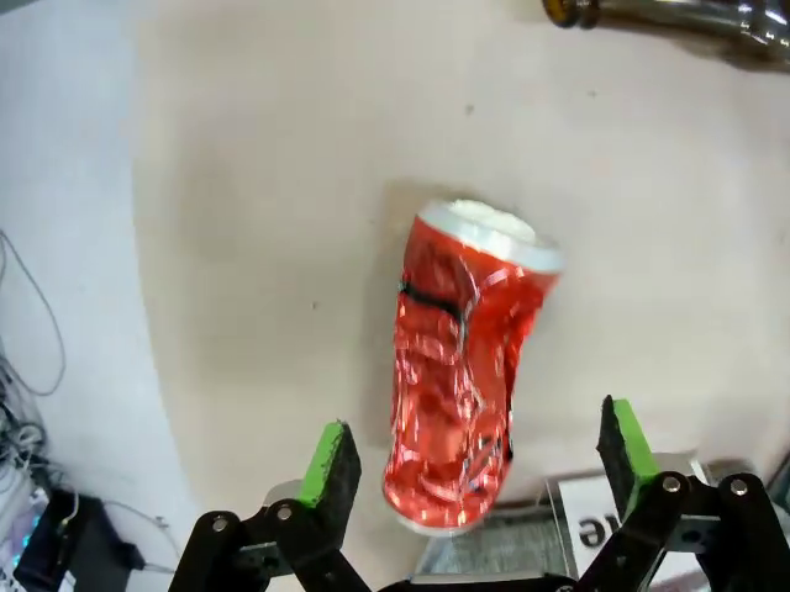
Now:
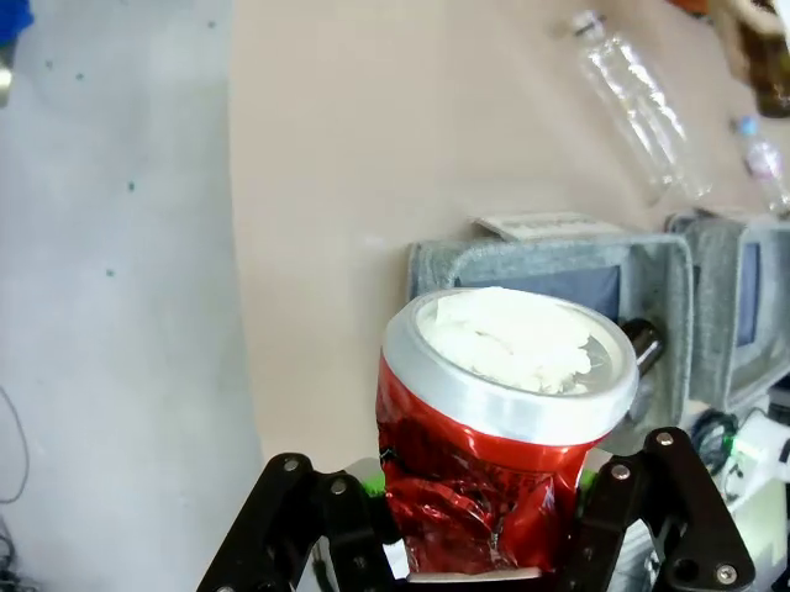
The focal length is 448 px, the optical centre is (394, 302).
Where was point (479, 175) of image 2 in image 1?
[585, 422]
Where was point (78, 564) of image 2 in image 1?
[99, 451]
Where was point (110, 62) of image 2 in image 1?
out of view
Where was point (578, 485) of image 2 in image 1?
on the gripper
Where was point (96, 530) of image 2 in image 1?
[121, 426]
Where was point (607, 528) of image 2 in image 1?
on the gripper
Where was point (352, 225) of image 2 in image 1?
hidden
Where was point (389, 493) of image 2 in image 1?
on the gripper
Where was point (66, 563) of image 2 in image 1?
[88, 448]
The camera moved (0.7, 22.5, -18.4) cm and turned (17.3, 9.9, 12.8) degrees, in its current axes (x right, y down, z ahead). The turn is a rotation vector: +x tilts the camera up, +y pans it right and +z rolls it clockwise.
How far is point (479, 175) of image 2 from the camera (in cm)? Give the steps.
Same point in image 1: (585, 422)
Lens distortion: too large to triangulate
Depth ≈ 39.3 cm
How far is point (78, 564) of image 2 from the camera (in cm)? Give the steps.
Same point in image 1: (99, 451)
Lens distortion: too large to triangulate
Depth ≈ 106.4 cm
